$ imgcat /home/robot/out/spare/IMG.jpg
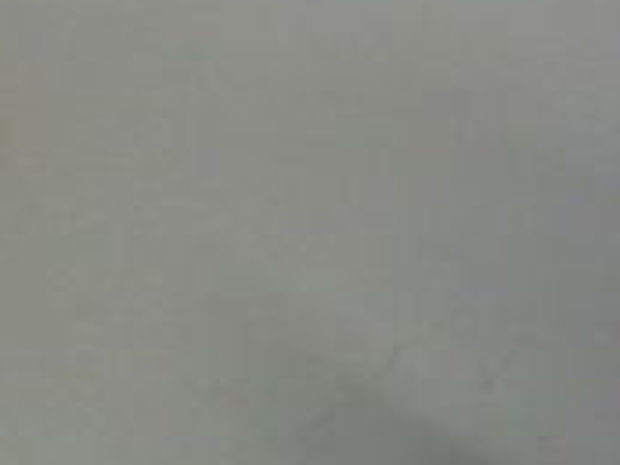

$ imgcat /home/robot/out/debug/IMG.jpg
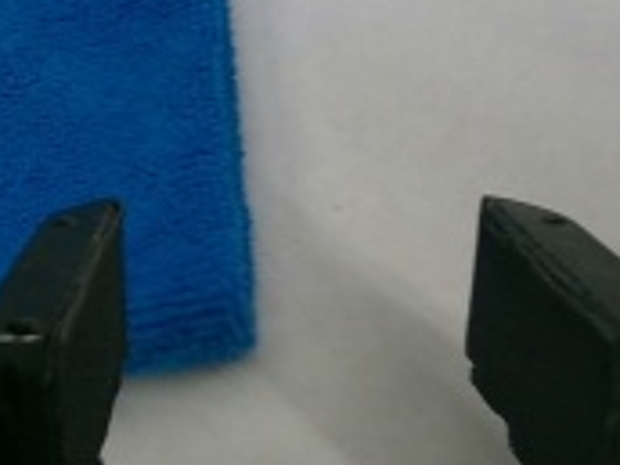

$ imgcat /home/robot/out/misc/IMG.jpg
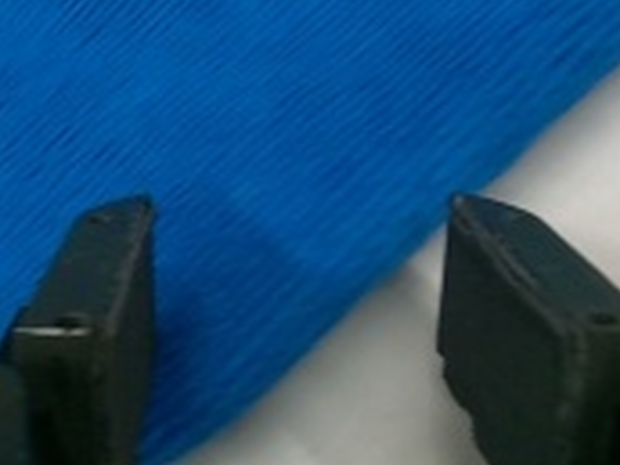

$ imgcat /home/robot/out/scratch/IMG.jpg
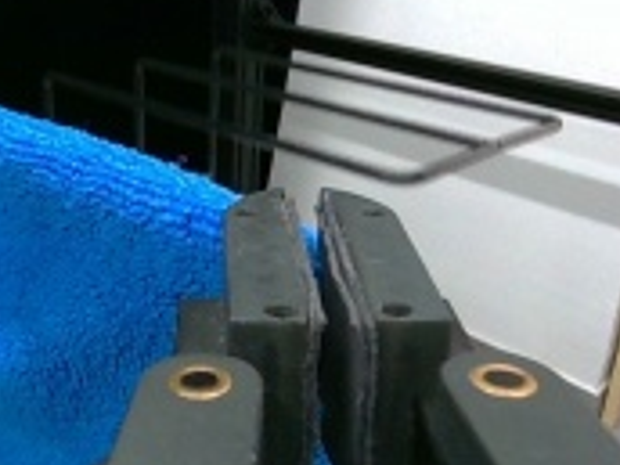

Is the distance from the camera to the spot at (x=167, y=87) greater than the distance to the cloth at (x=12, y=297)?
Yes.

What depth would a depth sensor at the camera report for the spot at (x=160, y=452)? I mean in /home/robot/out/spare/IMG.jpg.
15.7 cm.

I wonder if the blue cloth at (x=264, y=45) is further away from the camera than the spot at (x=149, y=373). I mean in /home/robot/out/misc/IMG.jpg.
Yes.

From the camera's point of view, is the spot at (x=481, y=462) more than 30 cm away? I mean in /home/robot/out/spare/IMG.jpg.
No.

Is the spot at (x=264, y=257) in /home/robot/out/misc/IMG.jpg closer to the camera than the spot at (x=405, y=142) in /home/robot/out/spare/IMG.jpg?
Yes.

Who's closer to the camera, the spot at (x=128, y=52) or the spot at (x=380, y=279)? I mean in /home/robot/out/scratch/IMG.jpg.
The spot at (x=380, y=279).

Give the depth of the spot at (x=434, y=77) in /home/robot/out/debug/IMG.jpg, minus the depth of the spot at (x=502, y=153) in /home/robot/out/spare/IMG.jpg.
-3.1 cm.

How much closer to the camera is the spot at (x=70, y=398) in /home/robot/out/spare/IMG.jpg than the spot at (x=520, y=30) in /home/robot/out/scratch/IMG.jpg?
125.1 cm.

